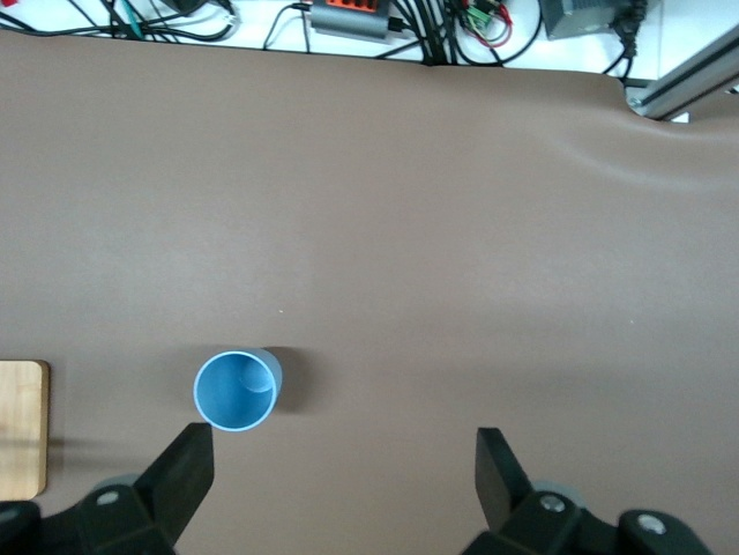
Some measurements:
What's the approach-axis offset to the cup from the fingertips? (in centimeters)
35.1
Does aligning the hand with the cup involve moving right?
Nope.
